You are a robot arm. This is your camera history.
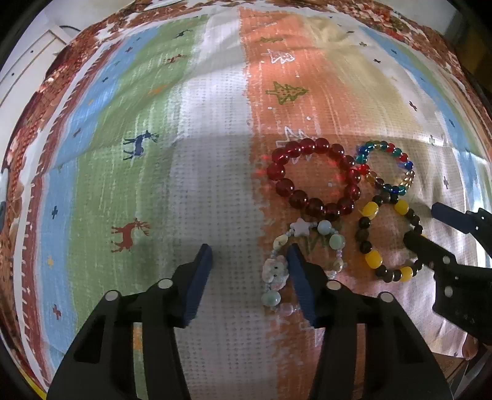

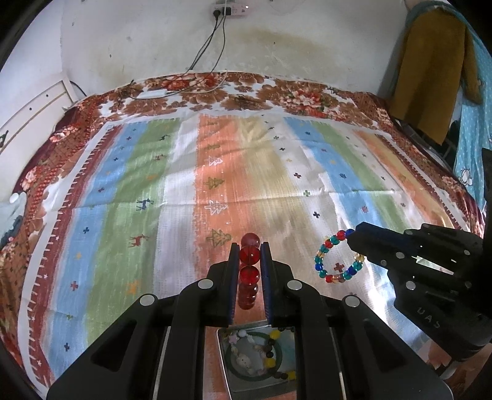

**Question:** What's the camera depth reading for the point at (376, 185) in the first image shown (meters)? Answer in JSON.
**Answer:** {"value_m": 0.132}

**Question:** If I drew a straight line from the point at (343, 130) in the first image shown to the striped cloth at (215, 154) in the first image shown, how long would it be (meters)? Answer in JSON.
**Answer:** {"value_m": 0.117}

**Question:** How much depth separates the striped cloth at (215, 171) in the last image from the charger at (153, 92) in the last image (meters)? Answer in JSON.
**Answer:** {"value_m": 0.280}

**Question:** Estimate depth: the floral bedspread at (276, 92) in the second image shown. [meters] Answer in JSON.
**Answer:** {"value_m": 0.783}

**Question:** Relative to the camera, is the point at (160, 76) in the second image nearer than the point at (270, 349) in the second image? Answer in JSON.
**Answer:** {"value": false}

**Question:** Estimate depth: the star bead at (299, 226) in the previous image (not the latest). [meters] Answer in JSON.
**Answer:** {"value_m": 0.122}

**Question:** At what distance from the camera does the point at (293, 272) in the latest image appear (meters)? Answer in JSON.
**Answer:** {"value_m": 0.275}

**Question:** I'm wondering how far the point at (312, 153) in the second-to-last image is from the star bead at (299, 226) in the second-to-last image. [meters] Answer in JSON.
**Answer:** {"value_m": 0.060}

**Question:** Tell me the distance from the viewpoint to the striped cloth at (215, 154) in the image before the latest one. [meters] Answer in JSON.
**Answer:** {"value_m": 0.141}

